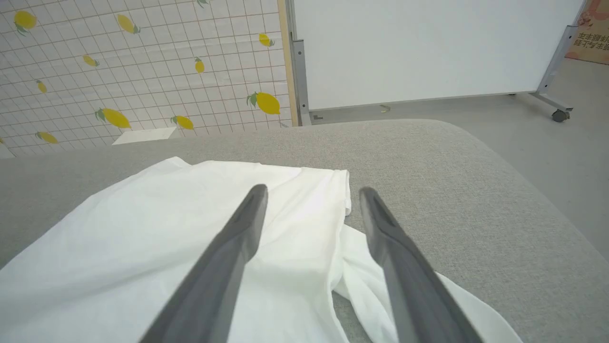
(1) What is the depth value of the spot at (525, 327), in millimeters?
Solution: About 177 mm.
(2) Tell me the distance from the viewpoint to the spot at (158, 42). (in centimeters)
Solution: I'd say 72.9 cm.
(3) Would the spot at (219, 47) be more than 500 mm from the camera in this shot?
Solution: Yes.
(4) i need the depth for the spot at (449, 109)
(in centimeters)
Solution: It's 127.2 cm away.
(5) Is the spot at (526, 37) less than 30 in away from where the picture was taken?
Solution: No.
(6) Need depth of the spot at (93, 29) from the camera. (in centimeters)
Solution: It's 69.0 cm away.
